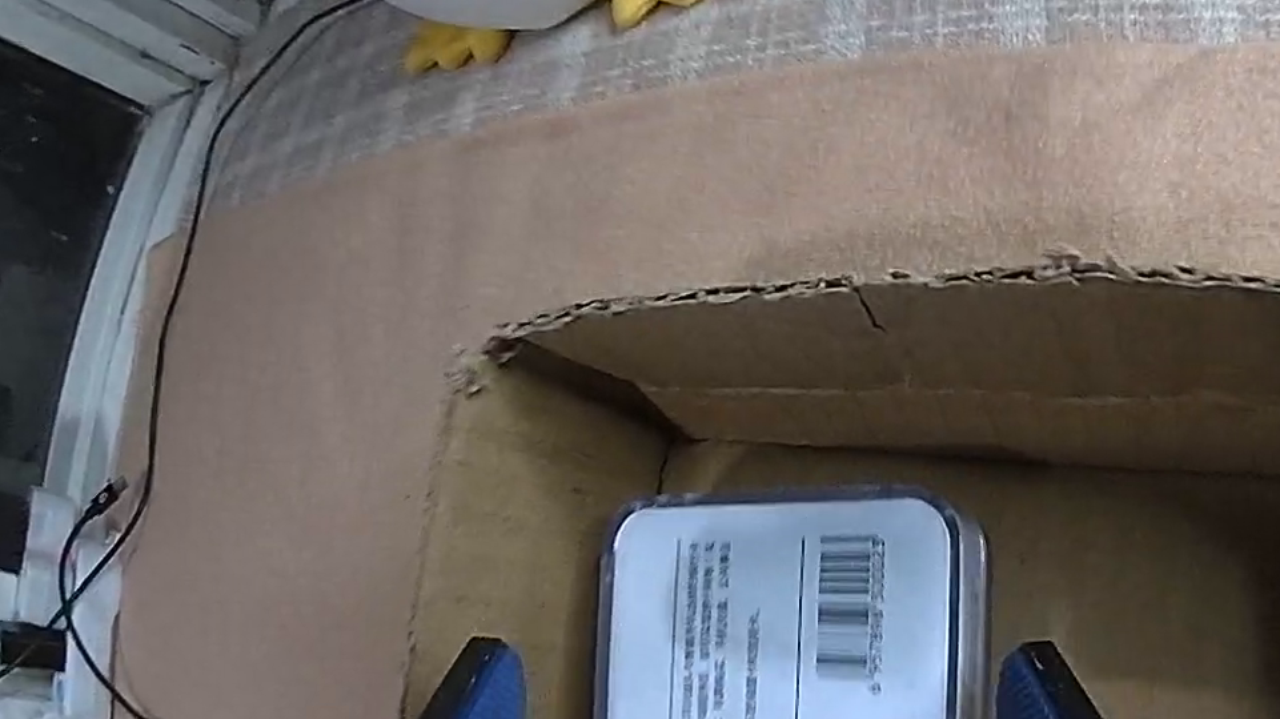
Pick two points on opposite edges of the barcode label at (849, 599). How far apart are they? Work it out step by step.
Actual size ≈ 2.4 cm
Edge pixels: (847, 678), (852, 533)
Size in the image = √((852 - 847)² + (678 - 533)²) = 145 px
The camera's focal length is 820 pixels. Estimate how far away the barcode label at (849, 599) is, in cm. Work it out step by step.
Depth = focal length · actual size / size in the image = 820 · 2.4 / 145 = 13.6 cm
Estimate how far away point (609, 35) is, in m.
0.239
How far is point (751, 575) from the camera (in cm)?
14.0
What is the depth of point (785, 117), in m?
0.199
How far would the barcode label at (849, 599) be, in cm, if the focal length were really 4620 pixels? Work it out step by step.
Depth = focal length · actual size / size in the image = 4620 · 2.4 / 145 = 76.5 cm
